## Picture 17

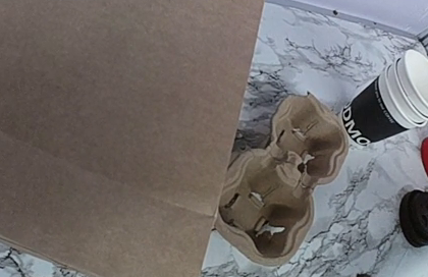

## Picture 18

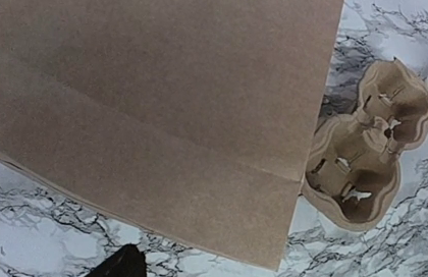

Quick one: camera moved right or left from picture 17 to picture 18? left
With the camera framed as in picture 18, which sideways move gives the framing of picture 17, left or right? right
